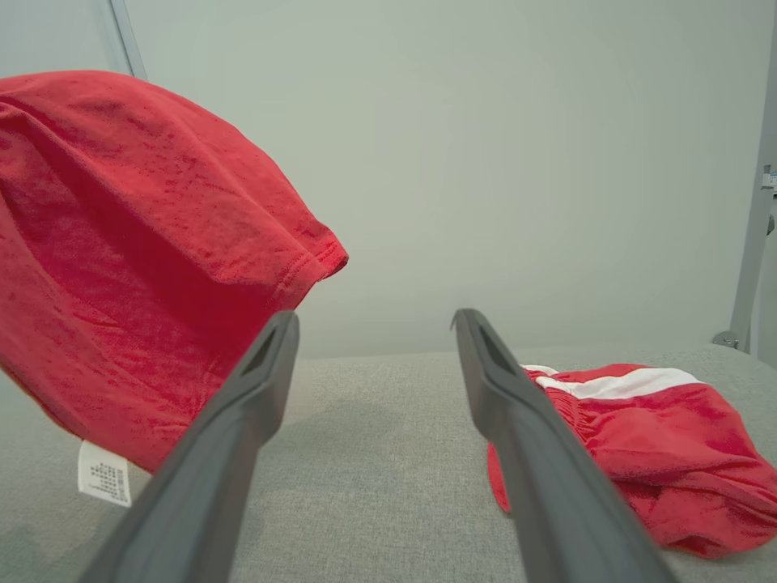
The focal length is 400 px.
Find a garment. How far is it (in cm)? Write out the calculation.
Pixel: (656, 426)
Opposite edges: (608, 366), (752, 547)
Span in pixels = sqrt((752 - 608)^2 + (547 - 366)^2) = 231 px
Real span ≈ 14.1 cm
Depth = focal length * real span / span in pixels = 400 * 14.1 / 231 = 24.4 cm
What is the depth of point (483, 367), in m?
0.086
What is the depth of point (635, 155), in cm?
55.0
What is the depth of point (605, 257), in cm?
61.3
